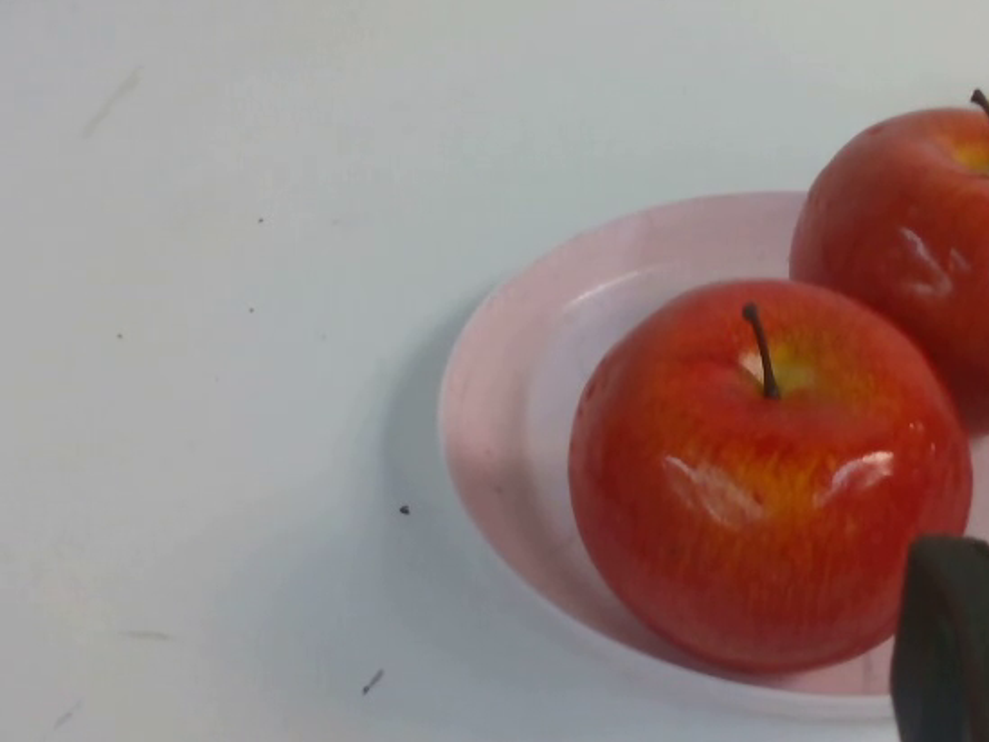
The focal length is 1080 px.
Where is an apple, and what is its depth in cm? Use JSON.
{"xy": [766, 443], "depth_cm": 18.8}
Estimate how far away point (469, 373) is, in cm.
29.2
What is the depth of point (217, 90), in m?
0.46
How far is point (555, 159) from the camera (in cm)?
40.4
